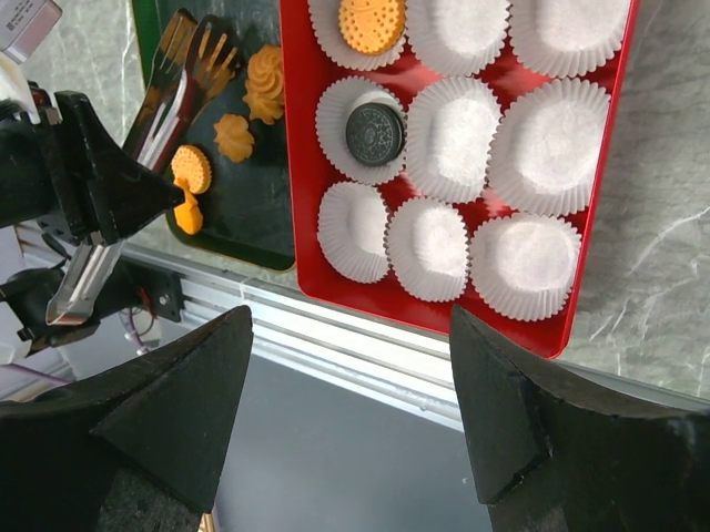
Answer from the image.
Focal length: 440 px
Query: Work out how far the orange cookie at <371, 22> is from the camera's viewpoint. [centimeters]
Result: approximately 29.5 cm
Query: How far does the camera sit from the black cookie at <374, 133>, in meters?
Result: approximately 0.319 m
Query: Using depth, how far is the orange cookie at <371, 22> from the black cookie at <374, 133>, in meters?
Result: approximately 0.073 m
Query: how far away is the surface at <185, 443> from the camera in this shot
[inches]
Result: approximately 3.8 in
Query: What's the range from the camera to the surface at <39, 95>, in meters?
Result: approximately 0.255 m
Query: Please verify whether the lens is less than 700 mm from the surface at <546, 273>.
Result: yes
